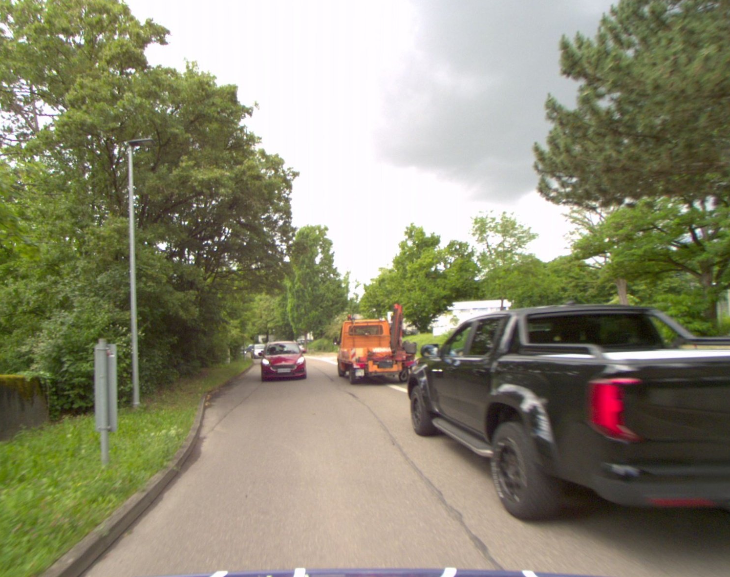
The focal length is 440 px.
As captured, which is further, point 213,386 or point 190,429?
point 213,386

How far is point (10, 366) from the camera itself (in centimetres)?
1148

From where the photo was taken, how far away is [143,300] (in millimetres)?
9834

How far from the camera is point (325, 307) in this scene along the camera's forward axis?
62551 millimetres

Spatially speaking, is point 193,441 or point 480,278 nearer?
point 193,441

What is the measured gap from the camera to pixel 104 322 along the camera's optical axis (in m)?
8.99

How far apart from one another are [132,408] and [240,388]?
272 inches

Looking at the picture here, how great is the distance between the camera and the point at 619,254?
28.1m

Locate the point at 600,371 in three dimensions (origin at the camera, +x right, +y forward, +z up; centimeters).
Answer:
(146, 303, -54)

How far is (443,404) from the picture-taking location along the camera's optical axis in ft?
18.7

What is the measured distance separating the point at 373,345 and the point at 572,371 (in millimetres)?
13885

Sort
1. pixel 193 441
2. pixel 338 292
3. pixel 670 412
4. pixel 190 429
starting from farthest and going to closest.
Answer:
pixel 338 292, pixel 190 429, pixel 193 441, pixel 670 412

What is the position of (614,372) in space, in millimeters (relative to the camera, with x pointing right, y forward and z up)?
(1489, 2924, -532)

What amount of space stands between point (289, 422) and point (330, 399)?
108 inches

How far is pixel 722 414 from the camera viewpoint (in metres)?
2.21

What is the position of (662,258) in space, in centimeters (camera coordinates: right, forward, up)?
(1753, 3037, 151)

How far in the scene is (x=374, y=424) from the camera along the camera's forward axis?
7.95 m

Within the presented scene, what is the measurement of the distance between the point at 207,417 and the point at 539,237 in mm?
38479

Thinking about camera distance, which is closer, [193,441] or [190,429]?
[193,441]

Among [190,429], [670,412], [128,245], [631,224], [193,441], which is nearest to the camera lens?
[670,412]

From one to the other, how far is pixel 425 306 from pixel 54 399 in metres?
33.1

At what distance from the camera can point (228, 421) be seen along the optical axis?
9014 millimetres

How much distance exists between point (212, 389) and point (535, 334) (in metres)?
12.5
